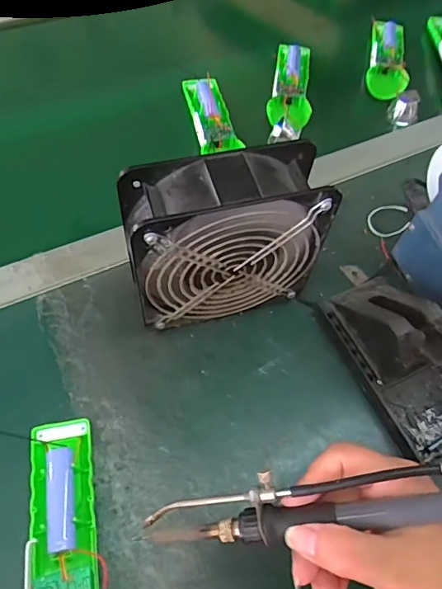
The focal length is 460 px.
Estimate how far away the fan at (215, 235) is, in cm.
37.1
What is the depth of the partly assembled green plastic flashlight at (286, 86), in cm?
58.4
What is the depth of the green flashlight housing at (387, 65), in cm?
62.9
